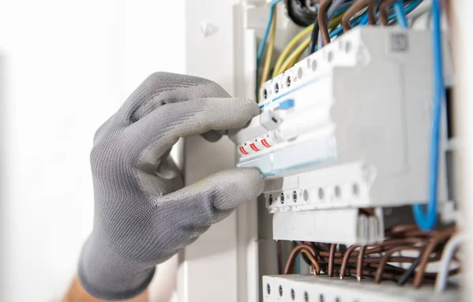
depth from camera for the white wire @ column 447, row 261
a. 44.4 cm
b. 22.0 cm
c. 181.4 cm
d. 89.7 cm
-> a.
